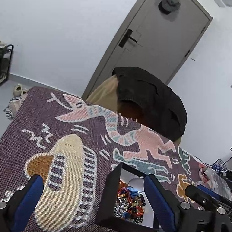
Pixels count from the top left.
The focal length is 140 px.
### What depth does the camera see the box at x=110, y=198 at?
Approx. 21.0 cm.

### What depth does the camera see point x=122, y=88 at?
Approx. 61.0 cm.

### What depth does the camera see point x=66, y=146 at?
Approx. 29.1 cm.

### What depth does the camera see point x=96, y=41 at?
Approx. 139.4 cm.

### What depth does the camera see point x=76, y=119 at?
Approx. 37.6 cm.

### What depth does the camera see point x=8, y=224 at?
Approx. 4.2 cm.

